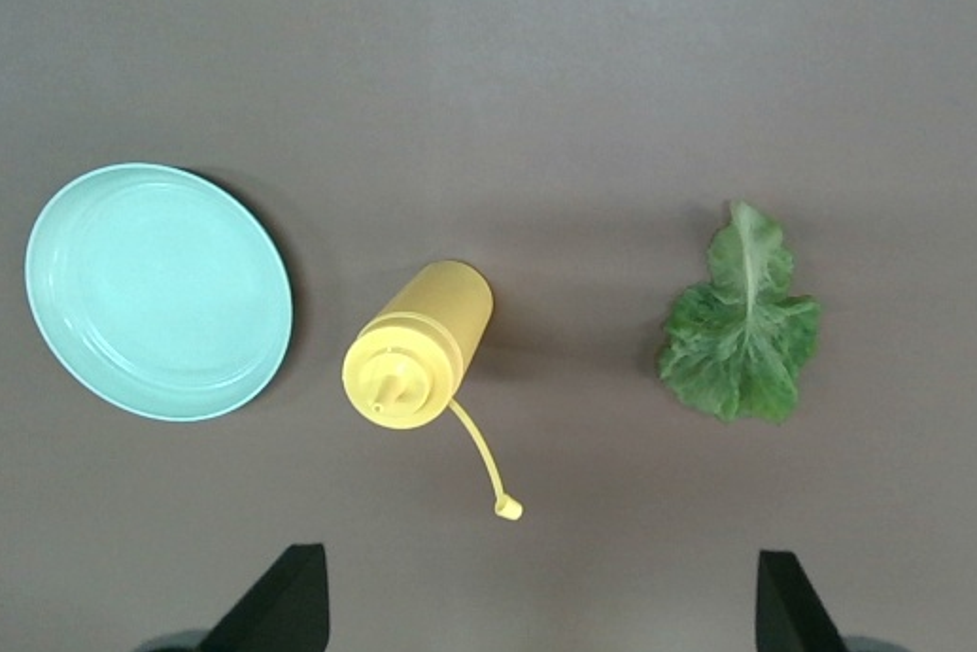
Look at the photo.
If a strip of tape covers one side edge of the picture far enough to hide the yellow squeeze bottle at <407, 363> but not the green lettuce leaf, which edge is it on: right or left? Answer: Left
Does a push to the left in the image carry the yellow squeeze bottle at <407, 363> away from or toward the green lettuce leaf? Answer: Away from
